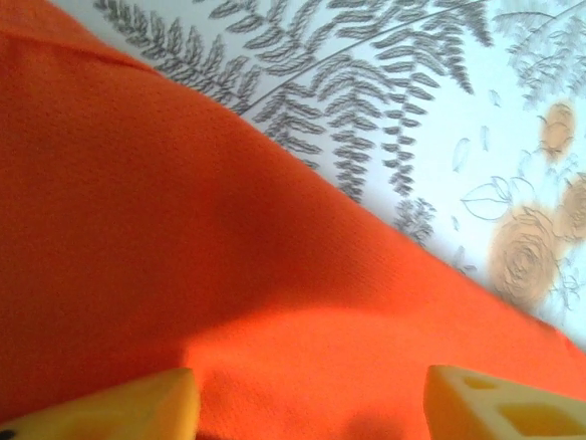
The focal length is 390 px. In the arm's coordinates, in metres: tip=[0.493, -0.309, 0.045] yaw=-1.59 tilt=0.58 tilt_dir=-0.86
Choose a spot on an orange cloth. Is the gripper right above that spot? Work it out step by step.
Orange cloth: at (155, 239)
Spot straight below the gripper: (280, 356)
Offset right in the picture ≈ -0.033 m
Offset up in the picture ≈ 0.035 m
Picture right, in the arm's axes = (cos(yaw), sin(yaw)) = (cos(-1.59), sin(-1.59)) = (-0.019, -1.000)
Picture up, in the arm's axes = (-sin(yaw), cos(yaw)) = (1.000, -0.019)
Move = offset right · picture right + offset up · picture up = -0.033 · (-0.019, -1.000) + 0.035 · (1.000, -0.019) = (0.036, 0.032) m
Goal = tip + move = (0.493, -0.309) + (0.036, 0.032) = (0.529, -0.277) m
Distance to move = √(0.036² + 0.032²) = 0.048 m
Lined up (within 0.02 m)? 0.048 ≥ 0.02, so no
